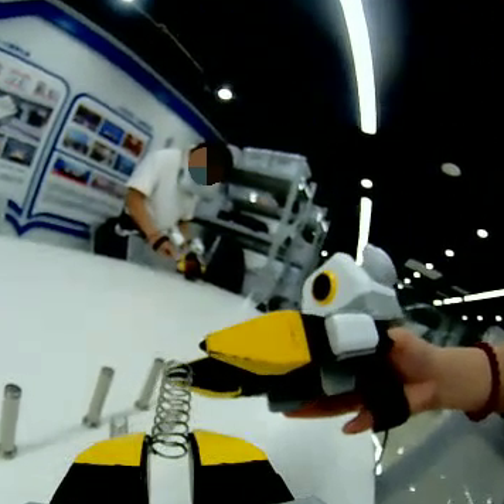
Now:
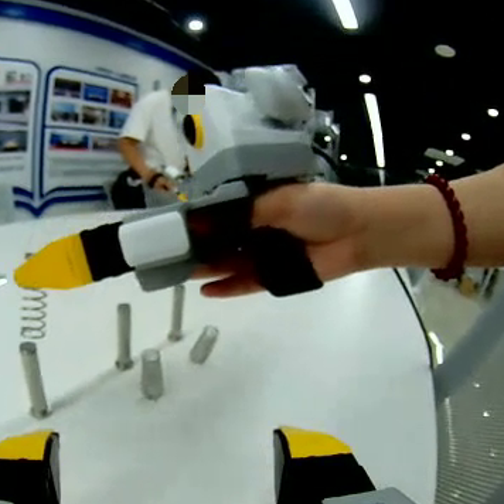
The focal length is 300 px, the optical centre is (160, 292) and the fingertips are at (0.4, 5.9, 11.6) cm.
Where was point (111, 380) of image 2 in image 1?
[76, 434]
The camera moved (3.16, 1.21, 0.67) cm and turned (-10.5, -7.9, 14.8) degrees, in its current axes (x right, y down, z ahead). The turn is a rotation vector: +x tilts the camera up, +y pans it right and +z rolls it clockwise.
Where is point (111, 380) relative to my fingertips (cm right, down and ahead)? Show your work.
In image 1: (76, 434)
Lens distortion: large, but it mostly cancels out here
Corrected for the turn = (76, 434) rotated by (10.5, 7.9, -14.8) degrees = (152, 380)
Parallax in x = 152 - 111 = 41 px
Pixels from centre = 152 - 160 = -8 px
Depth = (focal length * move right - pixels from centre * move ahead) / parallax = (300 * 3.16 - (-8) * 0.67) / 41 = (948 - (-5.36)) / 41 = 953.36 / 41 = 23.3 cm
Right of the camera ≈ -4.0 cm
Down from the camera ≈ 7.1 cm
Offset = (right, down, depth) - fingertips = (-4.0, 7.1, 23.3) - (0.4, 5.9, 11.6) = (-4.4, 1.2, 11.7) cm
Would the fingertips close on that exact spot? no
